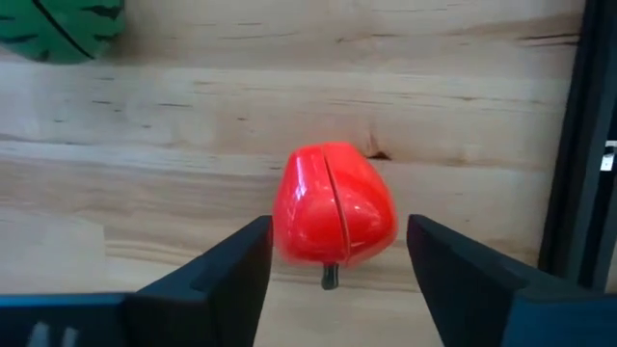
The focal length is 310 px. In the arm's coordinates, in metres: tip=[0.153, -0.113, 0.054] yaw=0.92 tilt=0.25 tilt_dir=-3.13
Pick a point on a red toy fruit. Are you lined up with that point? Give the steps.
Red toy fruit: pixel (335, 216)
Where the gripper would land: (344, 220)
Error right in the image ~ -0.003 m
Error up in the image ~ 0.002 m
Image right, in the arm's axes = (cos(yaw), sin(yaw)) = (cos(0.92), sin(0.92)) = (0.606, 0.796)
Image up, in the arm's axes = (-sin(yaw), cos(yaw)) = (-0.796, 0.606)
Move = error right * image right + error up * image up = -0.003 * (0.606, 0.796) + 0.002 * (-0.796, 0.606) = (-0.003, -0.001) m
New position = tip + move = (0.153, -0.113) + (-0.003, -0.001) = (0.150, -0.114) m
Length of the move = sqrt((-0.003)**2 + (-0.001)**2) = 0.003 m
Lined up (within 0.02 m)? 0.003 < 0.02, so yes
